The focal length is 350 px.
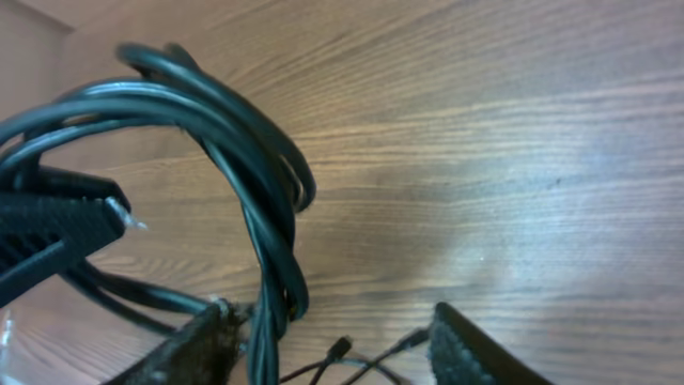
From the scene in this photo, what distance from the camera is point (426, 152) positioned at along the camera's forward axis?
34.2 centimetres

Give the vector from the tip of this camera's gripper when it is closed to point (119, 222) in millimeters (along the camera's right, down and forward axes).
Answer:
(-68, -25, 12)

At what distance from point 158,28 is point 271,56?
0.328 meters

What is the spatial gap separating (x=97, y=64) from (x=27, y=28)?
0.267m

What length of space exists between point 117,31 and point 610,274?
93.2 cm

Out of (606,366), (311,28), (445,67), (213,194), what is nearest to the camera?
(606,366)

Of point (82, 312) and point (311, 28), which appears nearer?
point (311, 28)

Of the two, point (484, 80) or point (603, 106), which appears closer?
point (603, 106)

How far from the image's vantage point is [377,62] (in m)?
0.389

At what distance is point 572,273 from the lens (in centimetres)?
26.6

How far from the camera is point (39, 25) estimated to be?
2.826 ft

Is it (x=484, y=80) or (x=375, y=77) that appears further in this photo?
(x=375, y=77)

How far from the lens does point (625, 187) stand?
25.9cm

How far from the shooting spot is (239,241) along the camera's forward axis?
1.478 ft

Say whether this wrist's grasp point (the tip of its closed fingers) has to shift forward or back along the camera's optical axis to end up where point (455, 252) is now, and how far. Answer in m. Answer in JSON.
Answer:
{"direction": "forward", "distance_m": 0.218}

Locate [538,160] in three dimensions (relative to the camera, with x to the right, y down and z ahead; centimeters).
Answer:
(16.9, -2.5, 29.2)

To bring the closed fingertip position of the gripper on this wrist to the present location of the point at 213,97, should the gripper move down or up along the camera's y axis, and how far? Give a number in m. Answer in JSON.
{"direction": "up", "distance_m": 0.060}

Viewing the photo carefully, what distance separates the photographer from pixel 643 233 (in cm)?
24.9

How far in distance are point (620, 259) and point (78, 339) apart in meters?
0.790

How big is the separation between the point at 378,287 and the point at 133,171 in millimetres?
502

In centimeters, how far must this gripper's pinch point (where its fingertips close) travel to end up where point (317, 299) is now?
29.5

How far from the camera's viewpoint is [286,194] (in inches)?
4.22

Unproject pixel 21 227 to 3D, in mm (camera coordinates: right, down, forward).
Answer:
(-88, 10, 96)

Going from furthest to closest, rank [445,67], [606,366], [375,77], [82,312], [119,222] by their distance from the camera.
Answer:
[82,312]
[375,77]
[445,67]
[606,366]
[119,222]

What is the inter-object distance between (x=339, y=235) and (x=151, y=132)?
42.6cm

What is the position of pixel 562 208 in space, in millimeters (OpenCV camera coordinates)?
(180, 14, 277)

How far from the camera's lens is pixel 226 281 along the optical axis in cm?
45.2
